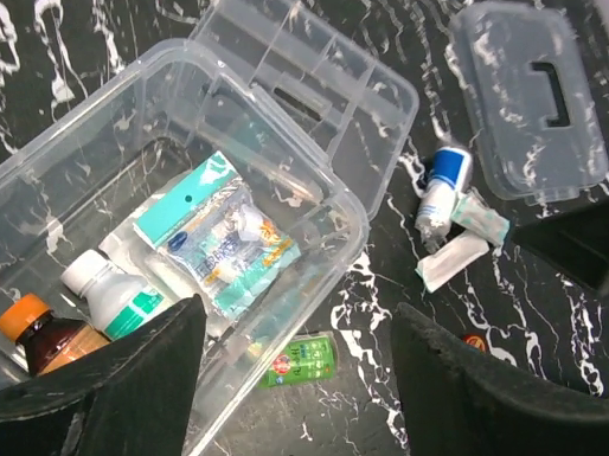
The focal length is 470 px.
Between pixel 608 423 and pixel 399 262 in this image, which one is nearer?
pixel 608 423

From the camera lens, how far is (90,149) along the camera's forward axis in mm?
275

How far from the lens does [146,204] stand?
0.340 metres

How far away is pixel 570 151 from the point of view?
55.0 cm

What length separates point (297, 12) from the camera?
0.441 metres

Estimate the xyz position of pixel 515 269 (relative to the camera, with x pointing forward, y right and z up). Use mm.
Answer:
(484, 221, -44)

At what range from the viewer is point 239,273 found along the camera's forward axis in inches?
12.80

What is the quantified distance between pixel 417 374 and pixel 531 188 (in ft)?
1.524

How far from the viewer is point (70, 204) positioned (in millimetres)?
334

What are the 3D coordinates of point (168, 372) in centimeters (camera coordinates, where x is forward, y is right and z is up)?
(10.9, -3.3, -3.5)

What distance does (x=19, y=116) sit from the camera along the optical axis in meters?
0.336

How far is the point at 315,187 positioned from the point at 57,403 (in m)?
0.238

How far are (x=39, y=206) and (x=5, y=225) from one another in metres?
0.027

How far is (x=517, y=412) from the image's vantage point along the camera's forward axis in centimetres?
6.2

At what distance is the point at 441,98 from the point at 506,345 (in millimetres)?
261

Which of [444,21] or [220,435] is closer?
[220,435]

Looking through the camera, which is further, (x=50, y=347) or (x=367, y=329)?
(x=367, y=329)

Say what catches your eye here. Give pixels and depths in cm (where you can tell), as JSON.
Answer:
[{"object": "orange cap", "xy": [21, 315], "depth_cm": 27.5}, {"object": "green label", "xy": [128, 320]}, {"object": "lid", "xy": [511, 132], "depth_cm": 52.4}, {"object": "teal foil packet", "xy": [222, 238], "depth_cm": 32.5}]
